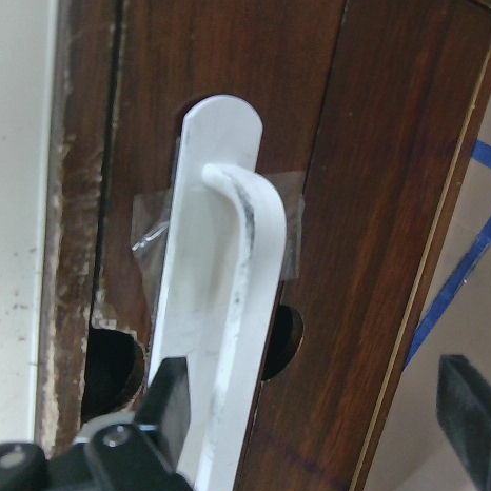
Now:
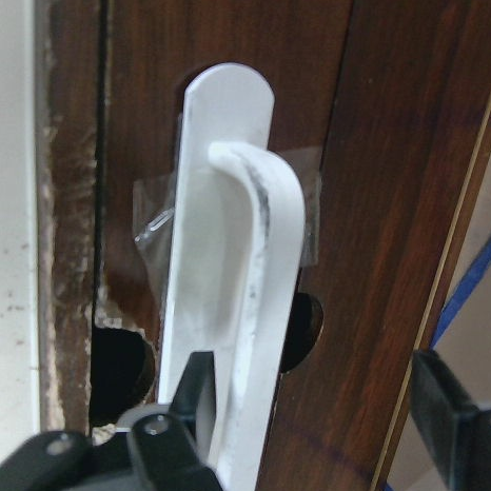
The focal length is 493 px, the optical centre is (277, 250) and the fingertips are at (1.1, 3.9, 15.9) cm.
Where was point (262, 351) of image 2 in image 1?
[244, 351]
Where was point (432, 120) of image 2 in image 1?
[407, 151]
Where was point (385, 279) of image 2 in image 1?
[362, 295]
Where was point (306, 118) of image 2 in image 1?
[291, 145]
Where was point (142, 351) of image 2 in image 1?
[133, 352]
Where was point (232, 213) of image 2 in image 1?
[221, 227]
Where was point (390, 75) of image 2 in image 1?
[368, 109]
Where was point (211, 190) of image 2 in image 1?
[203, 206]
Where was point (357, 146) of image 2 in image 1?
[338, 172]
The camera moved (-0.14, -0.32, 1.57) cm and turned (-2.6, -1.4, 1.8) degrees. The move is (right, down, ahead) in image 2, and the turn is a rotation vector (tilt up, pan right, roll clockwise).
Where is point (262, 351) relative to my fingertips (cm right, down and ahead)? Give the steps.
In image 1: (244, 351)
Lens distortion: small
With the camera's turn undone = (244, 351) rotated by (2.6, 1.4, -1.8) degrees = (259, 329)
Disparity in y = 329 − 351 = -22 px
Pixels from centre = 329 − 250 = 79 px
Depth = (focal length × move down − pixels from centre × move ahead) ÷ disparity = (493 × (-0.32) − 79 × 1.57) ÷ (-22) = (-157.76 − 124.03) ÷ (-22) = -281.79 ÷ (-22) = 12.8 cm
Right of the camera = (x − centre x) × depth ÷ focal length = (262 − 277) × 12.8 ÷ 493 = -0.4 cm
Down from the camera = (y − centre y) × depth ÷ focal length = (351 − 250) × 12.8 ÷ 493 = 2.6 cm
Offset = (right, down, depth) − fingertips = (-0.4, 2.6, 12.8) − (1.1, 3.9, 15.9) = (-1.5, -1.3, -3.1) cm
Between the fingers? no
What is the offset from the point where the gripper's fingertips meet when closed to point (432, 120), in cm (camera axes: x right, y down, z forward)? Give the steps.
In image 1: (407, 151)
Lens distortion: small
With the camera's turn undone = (407, 151) rotated by (2.6, 1.4, -1.8) degrees = (418, 122)
Disparity in x = 418 − 432 = -14 px
Pixels from centre = 418 − 277 = 141 px
Depth = (focal length × move right − pixels from centre × move ahead) ÷ disparity = (493 × (-0.14) − 141 × 1.57) ÷ (-14) = (-69.02 − 221.37) ÷ (-14) = -290.39 ÷ (-14) = 20.7 cm
Right of the camera = (x − centre x) × depth ÷ focal length = (432 − 277) × 20.7 ÷ 493 = 6.5 cm
Down from the camera = (y − centre y) × depth ÷ focal length = (120 − 250) × 20.7 ÷ 493 = -5.5 cm
Offset = (right, down, depth) − fingertips = (6.5, -5.5, 20.7) − (1.1, 3.9, 15.9) = (5.4, -9.4, 4.8) cm
Between the fingers? no
